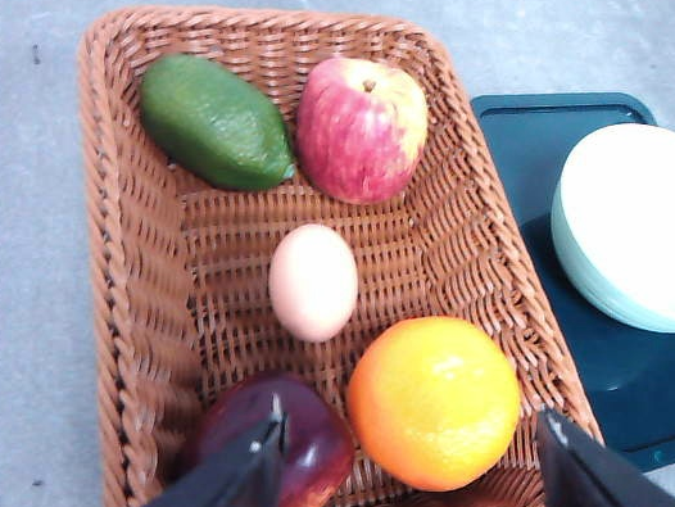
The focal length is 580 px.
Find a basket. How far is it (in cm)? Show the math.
Location: (126, 226)
Endpoints: (94, 311), (539, 284)
Apparent size = √((539 - 94)² + (311 - 284)²) = 446 px
Physical size ≈ 19.7 cm
Distance = focal length × physical size / apparent size = 580 × 19.7 / 446 = 25.6 cm
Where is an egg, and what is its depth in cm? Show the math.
Location: (313, 283)
Endpoints: (313, 223), (313, 342)
Apparent size = 342 - 223 = 119 px
Physical size ≈ 5.9 cm
Distance = focal length × physical size / apparent size = 580 × 5.9 / 119 = 28.8 cm
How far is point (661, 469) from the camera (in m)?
0.337
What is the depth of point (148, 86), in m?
0.291
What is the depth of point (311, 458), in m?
0.220
